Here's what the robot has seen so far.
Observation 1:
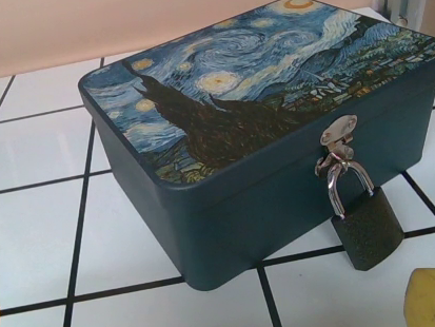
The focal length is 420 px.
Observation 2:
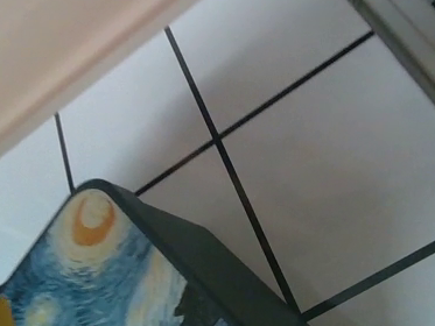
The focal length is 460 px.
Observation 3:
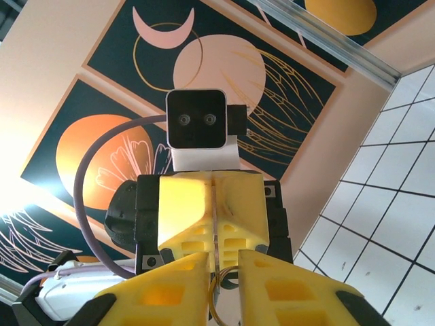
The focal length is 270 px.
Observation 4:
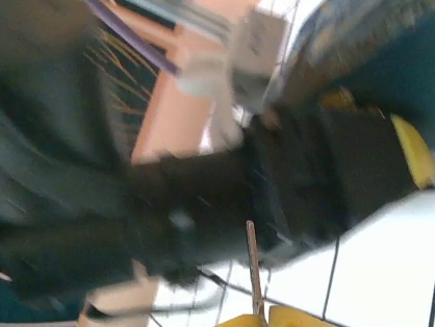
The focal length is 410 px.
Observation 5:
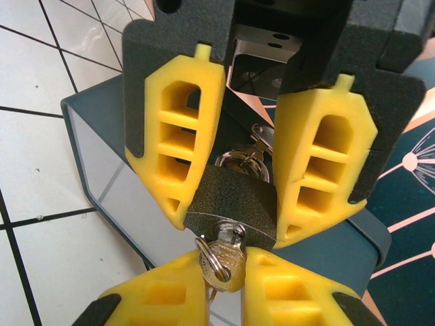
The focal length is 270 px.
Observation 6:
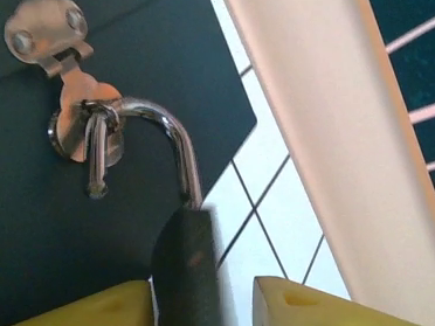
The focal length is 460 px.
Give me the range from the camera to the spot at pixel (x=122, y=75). Roughly 11.1 cm
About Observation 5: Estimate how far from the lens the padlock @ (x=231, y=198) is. Roughly 9.3 cm
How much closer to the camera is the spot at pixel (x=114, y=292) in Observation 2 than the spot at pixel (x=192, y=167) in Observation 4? 3.1 cm
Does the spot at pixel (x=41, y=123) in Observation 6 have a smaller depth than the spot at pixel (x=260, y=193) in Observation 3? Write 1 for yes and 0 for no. 1
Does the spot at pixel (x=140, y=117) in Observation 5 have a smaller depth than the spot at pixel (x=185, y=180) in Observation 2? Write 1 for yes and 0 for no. 1
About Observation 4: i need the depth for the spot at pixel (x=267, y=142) Roughly 16.7 cm
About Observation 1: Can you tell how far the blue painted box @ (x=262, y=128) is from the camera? Roughly 18.4 cm
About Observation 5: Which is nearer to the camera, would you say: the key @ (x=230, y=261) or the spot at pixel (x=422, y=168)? The key @ (x=230, y=261)
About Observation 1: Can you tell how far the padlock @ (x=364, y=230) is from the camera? Roughly 20.1 cm
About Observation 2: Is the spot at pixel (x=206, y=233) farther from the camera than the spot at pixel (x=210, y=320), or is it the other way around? The spot at pixel (x=206, y=233)
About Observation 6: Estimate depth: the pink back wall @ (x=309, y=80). Roughly 46.7 cm
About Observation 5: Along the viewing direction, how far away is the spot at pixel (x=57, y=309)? Roughly 17.8 cm
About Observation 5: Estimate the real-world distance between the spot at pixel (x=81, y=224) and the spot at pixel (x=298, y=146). Roughly 20.8 cm
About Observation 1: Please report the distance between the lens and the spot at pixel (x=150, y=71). Roughly 23.6 cm
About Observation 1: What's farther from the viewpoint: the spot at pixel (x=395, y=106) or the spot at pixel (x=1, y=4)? The spot at pixel (x=1, y=4)
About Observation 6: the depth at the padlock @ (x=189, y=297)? Roughly 8.1 cm
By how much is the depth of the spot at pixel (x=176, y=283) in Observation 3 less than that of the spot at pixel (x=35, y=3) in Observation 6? 2.1 cm
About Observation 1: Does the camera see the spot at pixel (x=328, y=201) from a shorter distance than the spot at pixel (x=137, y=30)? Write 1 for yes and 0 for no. 1
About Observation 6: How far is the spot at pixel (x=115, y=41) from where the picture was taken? Roughly 11.0 cm
